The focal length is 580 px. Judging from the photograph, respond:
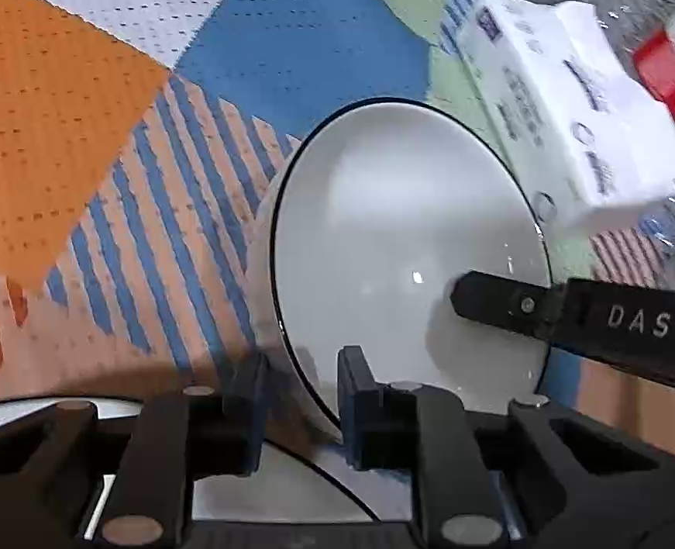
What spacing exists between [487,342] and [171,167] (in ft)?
0.472

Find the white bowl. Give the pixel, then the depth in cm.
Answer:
(400, 231), 20.9 cm

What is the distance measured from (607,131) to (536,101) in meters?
0.044

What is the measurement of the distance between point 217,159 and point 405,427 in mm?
167

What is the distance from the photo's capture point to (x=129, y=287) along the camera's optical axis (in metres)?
0.206

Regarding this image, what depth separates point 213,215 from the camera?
0.230 metres

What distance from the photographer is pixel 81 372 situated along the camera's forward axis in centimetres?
18.8

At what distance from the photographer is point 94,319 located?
196 mm

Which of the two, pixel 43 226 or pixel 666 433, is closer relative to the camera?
pixel 43 226

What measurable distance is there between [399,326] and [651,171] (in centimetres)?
18.5

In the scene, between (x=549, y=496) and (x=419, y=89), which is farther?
(x=419, y=89)

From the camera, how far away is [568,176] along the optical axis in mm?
270

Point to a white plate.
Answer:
(245,487)

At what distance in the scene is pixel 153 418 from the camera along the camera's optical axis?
92 mm

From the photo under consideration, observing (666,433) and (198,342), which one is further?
(666,433)

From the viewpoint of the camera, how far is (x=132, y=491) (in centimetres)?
6.9

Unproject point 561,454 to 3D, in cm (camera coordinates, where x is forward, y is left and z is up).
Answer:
(7.9, -3.4, -2.7)

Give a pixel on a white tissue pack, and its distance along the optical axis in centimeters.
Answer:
(578, 99), 28.0 centimeters

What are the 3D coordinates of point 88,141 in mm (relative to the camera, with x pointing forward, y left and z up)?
(218, 102, 54)

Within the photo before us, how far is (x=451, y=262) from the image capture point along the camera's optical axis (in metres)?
0.215
